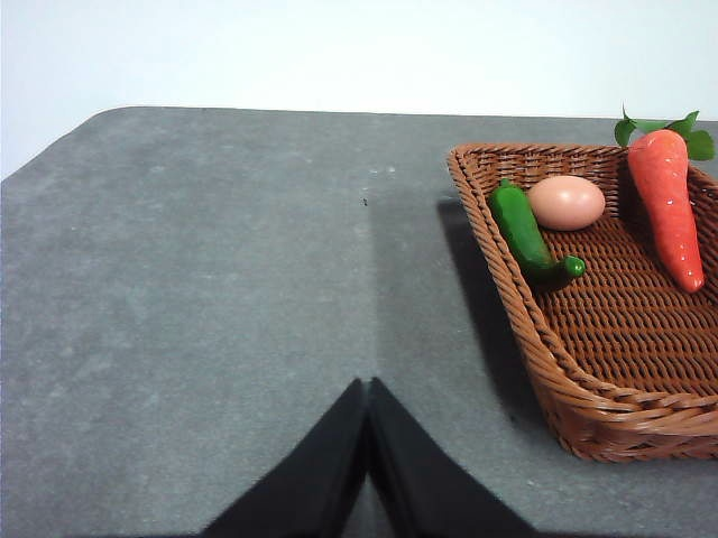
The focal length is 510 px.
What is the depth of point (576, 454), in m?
0.245
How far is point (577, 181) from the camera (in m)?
0.403
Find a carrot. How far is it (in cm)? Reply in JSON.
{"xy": [659, 154], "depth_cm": 38.9}
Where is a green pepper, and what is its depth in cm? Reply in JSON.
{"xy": [544, 274], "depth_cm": 31.8}
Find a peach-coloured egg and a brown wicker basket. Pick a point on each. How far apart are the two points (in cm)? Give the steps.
Peach-coloured egg: at (567, 202), depth ≈ 39.4 cm
Brown wicker basket: at (619, 346), depth ≈ 29.9 cm
Difference in the image plane ≈ 9.7 cm
Depth difference = 39.4 - 29.9 = 9.5 cm
Total distance = sqrt(difference in the image plane^2 + depth difference^2) = sqrt(9.7^2 + 9.5^2) = 13.6 cm
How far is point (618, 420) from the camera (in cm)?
19.2
